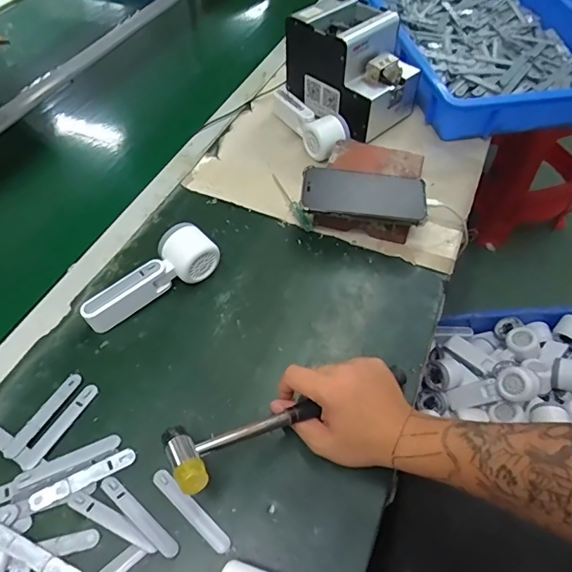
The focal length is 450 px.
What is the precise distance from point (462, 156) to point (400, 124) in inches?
4.68

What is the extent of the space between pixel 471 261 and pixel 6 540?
5.141ft

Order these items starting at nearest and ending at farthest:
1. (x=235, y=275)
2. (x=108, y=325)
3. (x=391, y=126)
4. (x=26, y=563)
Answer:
(x=26, y=563), (x=108, y=325), (x=235, y=275), (x=391, y=126)

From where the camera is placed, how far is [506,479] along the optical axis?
362mm

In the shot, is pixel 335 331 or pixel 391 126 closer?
pixel 335 331

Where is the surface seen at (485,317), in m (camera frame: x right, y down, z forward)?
(0.443, 0.069, 1.001)

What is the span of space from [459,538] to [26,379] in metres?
0.50

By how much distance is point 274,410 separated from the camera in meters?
0.46

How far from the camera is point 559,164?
1664 millimetres

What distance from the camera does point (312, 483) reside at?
0.42 metres

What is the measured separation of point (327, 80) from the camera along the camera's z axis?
697 mm

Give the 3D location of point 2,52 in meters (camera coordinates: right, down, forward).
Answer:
(-0.554, -0.457, 0.883)

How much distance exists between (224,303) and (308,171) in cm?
21.3

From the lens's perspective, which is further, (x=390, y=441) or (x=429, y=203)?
(x=429, y=203)

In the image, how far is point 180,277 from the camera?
0.54m

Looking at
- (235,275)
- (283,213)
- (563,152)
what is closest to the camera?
(235,275)

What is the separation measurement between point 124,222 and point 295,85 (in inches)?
14.33

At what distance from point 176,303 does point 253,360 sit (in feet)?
0.40

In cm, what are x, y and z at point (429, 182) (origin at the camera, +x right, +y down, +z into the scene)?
(21.9, -15.9, 69.2)

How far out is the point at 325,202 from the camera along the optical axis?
0.59 m

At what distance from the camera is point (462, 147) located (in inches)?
28.02

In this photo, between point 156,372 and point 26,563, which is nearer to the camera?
point 26,563

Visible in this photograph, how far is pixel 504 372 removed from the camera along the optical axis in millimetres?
799
